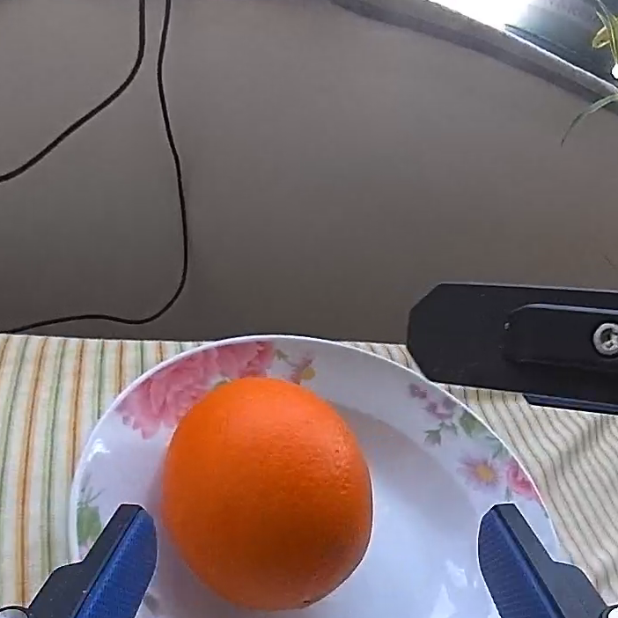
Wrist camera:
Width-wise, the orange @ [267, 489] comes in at 60 mm.
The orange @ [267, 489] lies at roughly 139 mm from the camera.
